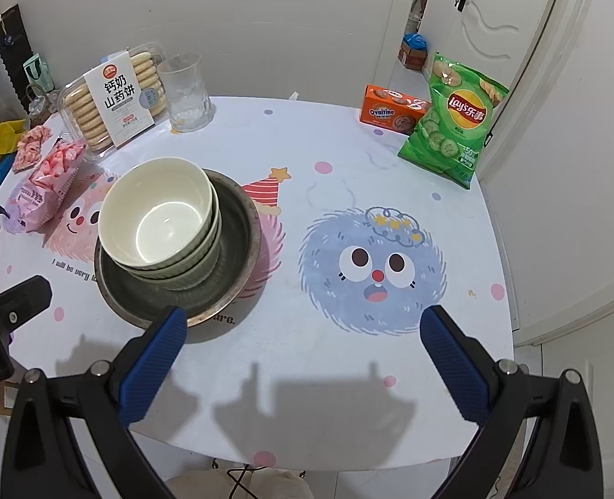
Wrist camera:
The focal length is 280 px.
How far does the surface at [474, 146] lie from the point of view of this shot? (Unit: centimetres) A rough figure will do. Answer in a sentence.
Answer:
The camera is 34cm from the surface at [474, 146].
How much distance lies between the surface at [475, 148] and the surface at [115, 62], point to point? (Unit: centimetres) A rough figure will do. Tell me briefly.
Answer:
Roughly 57cm in a straight line.
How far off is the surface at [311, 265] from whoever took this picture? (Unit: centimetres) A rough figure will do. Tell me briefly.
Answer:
Somewhere near 31cm.
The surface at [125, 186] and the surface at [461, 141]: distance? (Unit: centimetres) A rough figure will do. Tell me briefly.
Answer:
approx 43cm
